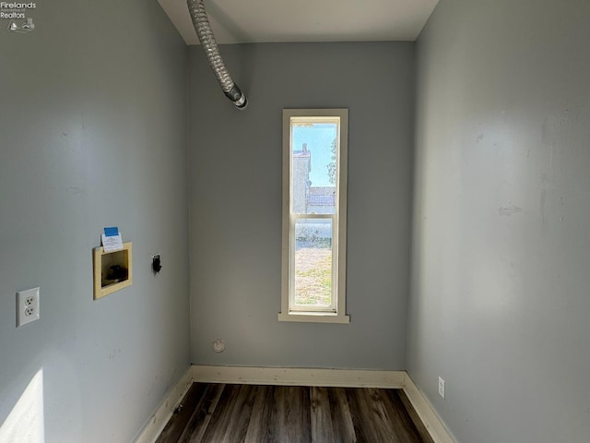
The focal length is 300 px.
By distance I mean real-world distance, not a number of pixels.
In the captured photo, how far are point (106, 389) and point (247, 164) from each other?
65.6 inches

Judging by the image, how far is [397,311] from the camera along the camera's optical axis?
2.40m

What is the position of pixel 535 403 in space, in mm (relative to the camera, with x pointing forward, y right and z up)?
(1082, 863, -654)

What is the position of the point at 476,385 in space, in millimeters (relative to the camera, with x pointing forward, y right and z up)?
(1439, 866, -782)

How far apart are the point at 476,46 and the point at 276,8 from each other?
1.23 meters

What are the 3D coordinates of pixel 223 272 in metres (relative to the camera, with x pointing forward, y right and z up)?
(2.45, -0.58, -0.42)

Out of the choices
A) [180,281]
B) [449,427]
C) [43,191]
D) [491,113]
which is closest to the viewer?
[43,191]

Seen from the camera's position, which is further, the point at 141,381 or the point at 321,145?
the point at 321,145

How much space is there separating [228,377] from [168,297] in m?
0.89

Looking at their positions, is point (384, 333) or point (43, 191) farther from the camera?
point (384, 333)

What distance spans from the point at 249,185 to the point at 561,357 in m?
2.02

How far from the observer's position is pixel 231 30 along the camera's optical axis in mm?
2197

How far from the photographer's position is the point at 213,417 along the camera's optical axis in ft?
6.68

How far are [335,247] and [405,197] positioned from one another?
0.68 metres

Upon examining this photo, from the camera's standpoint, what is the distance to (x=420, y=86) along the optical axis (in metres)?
2.19

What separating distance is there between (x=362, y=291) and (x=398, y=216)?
658mm

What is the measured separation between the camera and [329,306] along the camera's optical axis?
249cm

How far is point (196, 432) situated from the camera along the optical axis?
1.90 metres

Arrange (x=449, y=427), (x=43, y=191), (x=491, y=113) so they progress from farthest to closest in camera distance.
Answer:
(x=449, y=427) → (x=491, y=113) → (x=43, y=191)

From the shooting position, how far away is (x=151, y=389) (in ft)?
6.08

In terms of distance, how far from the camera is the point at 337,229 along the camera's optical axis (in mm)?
2418

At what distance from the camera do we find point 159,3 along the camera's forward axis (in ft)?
6.30

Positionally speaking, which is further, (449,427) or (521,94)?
(449,427)
